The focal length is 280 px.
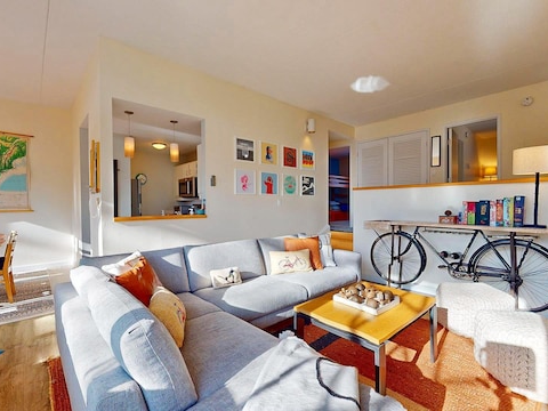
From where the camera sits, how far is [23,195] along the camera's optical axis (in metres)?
4.81

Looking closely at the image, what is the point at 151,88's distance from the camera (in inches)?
132

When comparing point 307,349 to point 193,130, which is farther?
point 193,130

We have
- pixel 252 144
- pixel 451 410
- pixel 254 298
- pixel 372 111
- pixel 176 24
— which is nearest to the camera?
pixel 451 410

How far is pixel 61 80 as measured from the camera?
4.02 meters

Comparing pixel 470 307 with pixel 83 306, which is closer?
pixel 83 306

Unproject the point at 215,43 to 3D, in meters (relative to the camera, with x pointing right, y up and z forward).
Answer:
(-0.66, 1.80, 3.14)

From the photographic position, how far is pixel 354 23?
280 centimetres

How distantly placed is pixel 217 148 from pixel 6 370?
3.05m

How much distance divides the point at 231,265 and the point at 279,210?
217 centimetres

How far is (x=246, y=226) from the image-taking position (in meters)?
4.42

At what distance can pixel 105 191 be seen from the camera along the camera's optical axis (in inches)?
121

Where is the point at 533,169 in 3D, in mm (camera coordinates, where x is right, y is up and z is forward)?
(2430, 337, 2690)

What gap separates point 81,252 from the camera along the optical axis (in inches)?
178

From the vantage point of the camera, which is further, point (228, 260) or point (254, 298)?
point (228, 260)

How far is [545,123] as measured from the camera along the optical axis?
4.16 metres

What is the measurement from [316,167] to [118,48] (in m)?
3.62

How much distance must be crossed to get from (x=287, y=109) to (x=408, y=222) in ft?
9.08

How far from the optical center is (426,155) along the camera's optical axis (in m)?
5.32

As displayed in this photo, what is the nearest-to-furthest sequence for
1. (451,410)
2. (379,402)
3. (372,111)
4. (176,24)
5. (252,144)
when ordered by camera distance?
(379,402) < (451,410) < (176,24) < (252,144) < (372,111)

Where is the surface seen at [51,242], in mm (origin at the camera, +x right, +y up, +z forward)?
(-4018, -671, 5063)

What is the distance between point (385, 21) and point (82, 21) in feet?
9.66

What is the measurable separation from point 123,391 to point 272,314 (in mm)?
1511
